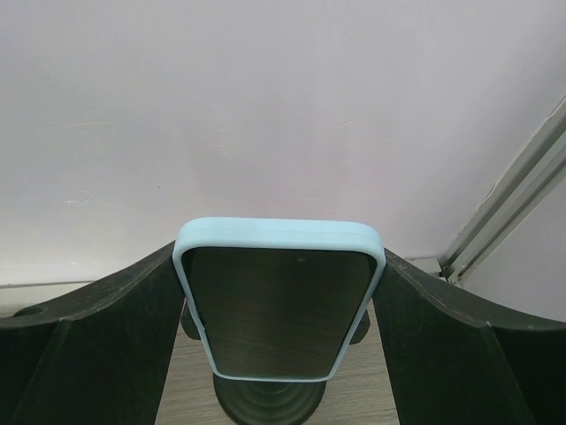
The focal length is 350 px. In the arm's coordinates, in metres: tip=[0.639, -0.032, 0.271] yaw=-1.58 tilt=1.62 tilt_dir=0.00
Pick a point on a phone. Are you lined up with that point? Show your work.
Phone: pixel (279, 289)
Where the gripper would land if lowered straight down: (265, 399)
Offset right in the picture ≈ 0.000 m
Offset up in the picture ≈ -0.021 m (as if seen from straight overhead; perspective puts the point's pixel above the landing spot)
Picture right, in the arm's axes = (cos(yaw), sin(yaw)) = (cos(-1.58), sin(-1.58)) = (-0.009, -1.000)
Picture up, in the arm's axes = (-sin(yaw), cos(yaw)) = (1.000, -0.009)
Move = offset right · picture right + offset up · picture up = 0.000 · (-0.009, -1.000) + (-0.021) · (1.000, -0.009) = (-0.021, 0.000) m
Target = tip + move = (0.639, -0.032) + (-0.021, 0.000) = (0.618, -0.032) m
Length of the move = √((-0.021)² + 0.000²) = 0.021 m
Lined up (within 0.02 m)? 0.021 ≥ 0.02, so no
